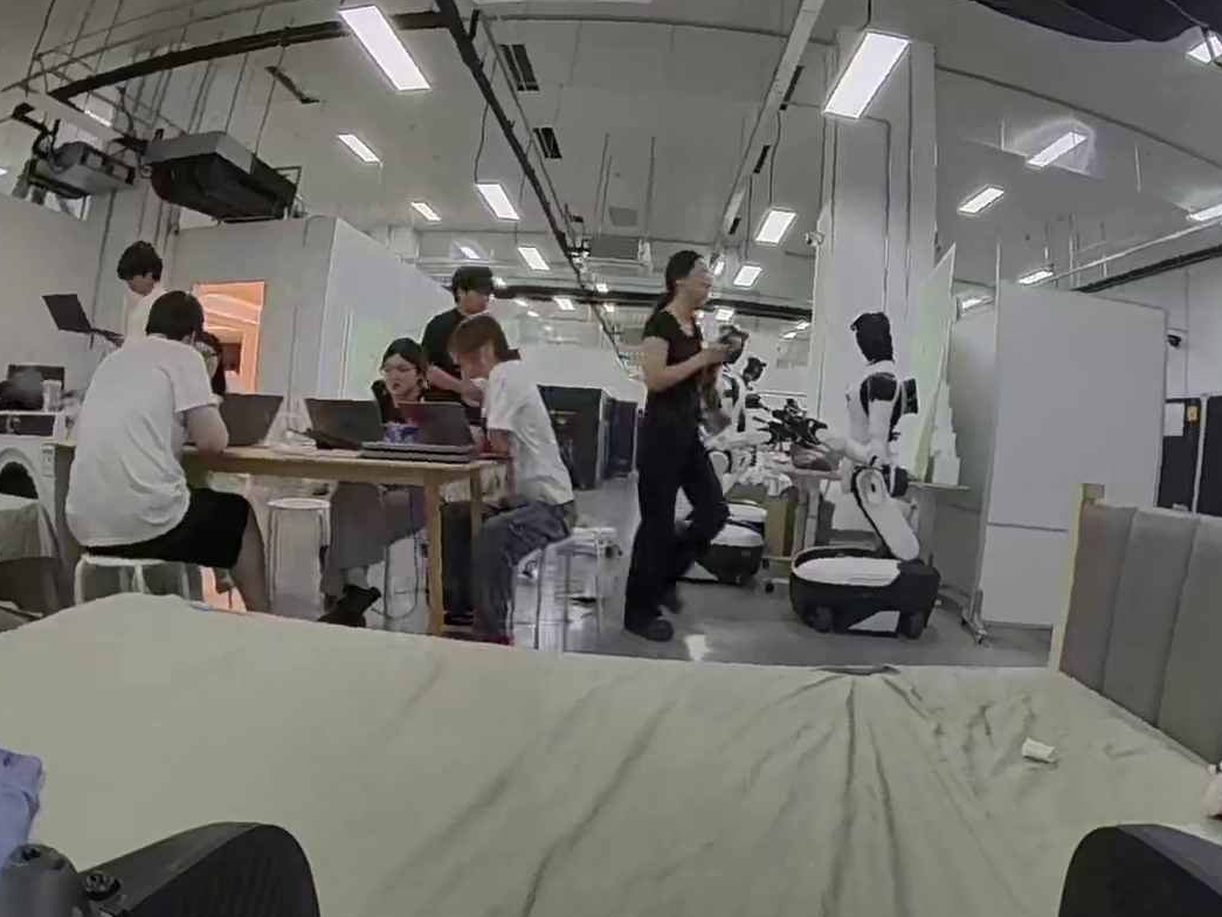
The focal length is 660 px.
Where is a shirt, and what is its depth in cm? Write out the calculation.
Location: (511, 392)
Edges: (497, 365), (548, 503)
Size in pixels = √((548 - 497)² + (503 - 365)²) = 147 px
True size ≈ 54.7 cm
Depth = focal length · true size / size in pixels = 660 · 54.7 / 147 = 245.6 cm
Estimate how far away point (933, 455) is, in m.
3.556
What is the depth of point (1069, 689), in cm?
105.6
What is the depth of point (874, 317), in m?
3.079
